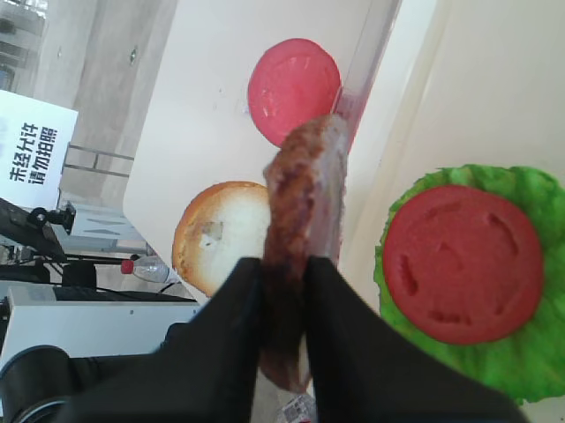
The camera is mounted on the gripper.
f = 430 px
Do you know how wide the tomato slice at (463, 256) is? -> 0.081 m
distance camera the tomato slice at (463, 256) -> 0.218 m
